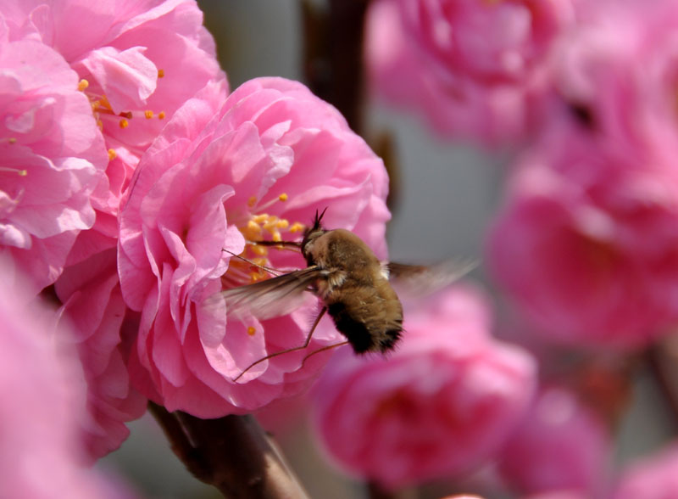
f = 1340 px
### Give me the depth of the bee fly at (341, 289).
Approximately 118 millimetres.

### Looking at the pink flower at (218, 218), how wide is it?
About 27 millimetres across.

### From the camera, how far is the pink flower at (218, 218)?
About 104 millimetres.

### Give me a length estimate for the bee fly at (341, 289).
Roughly 22 millimetres at its longest.

